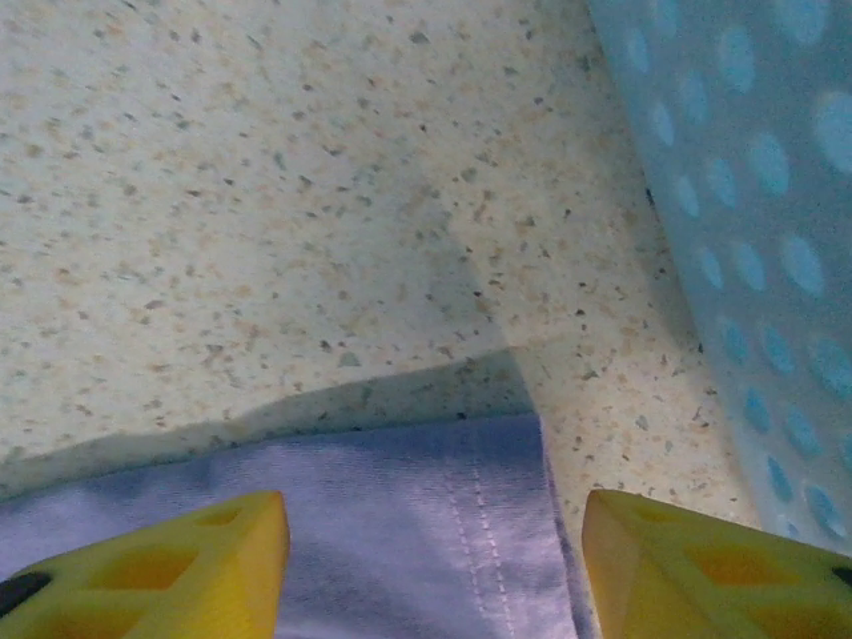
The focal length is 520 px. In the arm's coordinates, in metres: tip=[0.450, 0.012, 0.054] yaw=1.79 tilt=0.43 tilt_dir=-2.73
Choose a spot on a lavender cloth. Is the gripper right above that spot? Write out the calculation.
Lavender cloth: pixel (424, 526)
Going straight down, the gripper lands at: (447, 459)
Offset right in the picture: about -0.006 m
Offset up in the picture: about -0.018 m
Picture right, in the arm's axes = (cos(yaw), sin(yaw)) = (cos(1.79), sin(1.79)) = (-0.217, 0.976)
Picture up, in the arm's axes = (-sin(yaw), cos(yaw)) = (-0.976, -0.217)
Move = offset right * picture right + offset up * picture up = -0.006 * (-0.217, 0.976) + (-0.018) * (-0.976, -0.217) = (0.019, -0.002) m
Goal = tip + move = (0.450, 0.012) + (0.019, -0.002) = (0.469, 0.010) m
Length of the move = sqrt(0.019^2 + (-0.002)^2) = 0.019 m
Lined up (within 0.02 m)? 0.019 < 0.02, so yes
